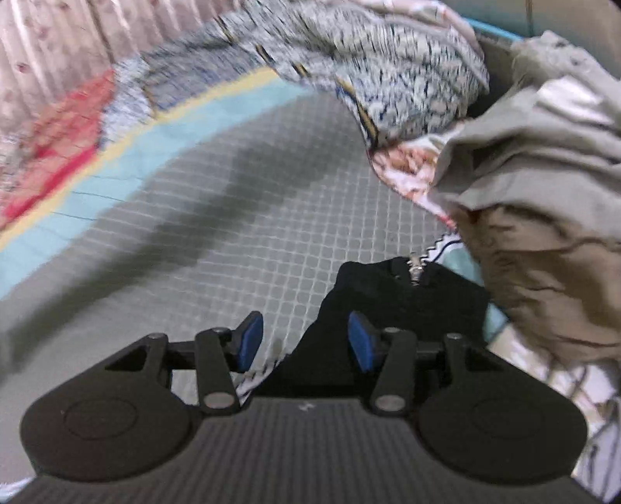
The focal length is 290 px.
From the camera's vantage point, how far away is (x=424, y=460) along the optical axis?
0.04m

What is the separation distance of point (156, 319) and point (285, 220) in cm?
13.4

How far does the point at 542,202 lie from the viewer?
0.14 m

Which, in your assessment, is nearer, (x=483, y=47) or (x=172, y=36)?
(x=483, y=47)

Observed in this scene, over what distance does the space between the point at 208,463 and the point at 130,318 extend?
0.21 metres

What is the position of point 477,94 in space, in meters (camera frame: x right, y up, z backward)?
(0.211, 0.189, -0.267)

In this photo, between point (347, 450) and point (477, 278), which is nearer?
point (347, 450)

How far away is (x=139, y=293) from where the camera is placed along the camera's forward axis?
216mm

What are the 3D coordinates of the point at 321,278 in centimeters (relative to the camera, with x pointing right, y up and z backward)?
(1.3, -2.0, -21.0)

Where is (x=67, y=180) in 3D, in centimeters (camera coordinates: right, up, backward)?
(-25.5, 7.6, -23.2)

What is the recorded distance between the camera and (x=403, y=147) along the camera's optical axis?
276 millimetres

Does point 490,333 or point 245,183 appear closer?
point 490,333

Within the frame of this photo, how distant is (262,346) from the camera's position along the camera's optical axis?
0.19 m

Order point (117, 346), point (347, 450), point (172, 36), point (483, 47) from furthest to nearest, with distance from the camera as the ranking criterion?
point (172, 36), point (483, 47), point (117, 346), point (347, 450)

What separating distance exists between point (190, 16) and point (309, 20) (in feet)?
1.77

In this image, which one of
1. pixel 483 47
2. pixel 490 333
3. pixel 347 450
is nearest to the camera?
pixel 347 450

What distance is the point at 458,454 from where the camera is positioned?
3.7 centimetres

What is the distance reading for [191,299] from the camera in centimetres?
21.5

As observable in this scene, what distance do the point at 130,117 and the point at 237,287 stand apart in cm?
25.6

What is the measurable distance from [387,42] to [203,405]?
0.41 metres

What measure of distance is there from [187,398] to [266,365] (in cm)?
6.3

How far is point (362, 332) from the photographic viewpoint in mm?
105

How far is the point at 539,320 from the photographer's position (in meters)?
0.14
